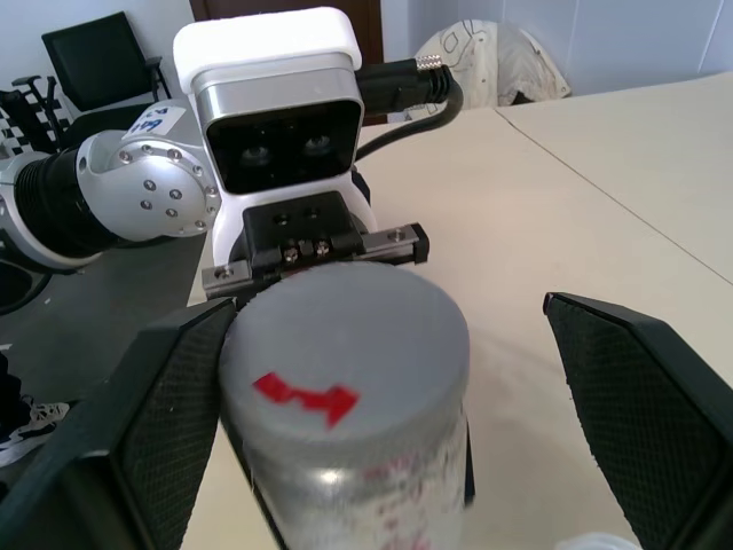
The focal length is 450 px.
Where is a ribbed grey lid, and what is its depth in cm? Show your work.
Position in the image: (370, 332)
Opposite edges: (221, 378), (468, 344)
Apparent size = √((468 - 221)² + (378 - 344)²) = 249 px
Actual size ≈ 4.6 cm
Distance from the camera = focal length · actual size / apparent size = 450 · 4.6 / 249 = 8.3 cm
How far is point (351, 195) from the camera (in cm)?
16.5
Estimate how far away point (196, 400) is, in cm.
7.4
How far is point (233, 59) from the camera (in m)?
0.109
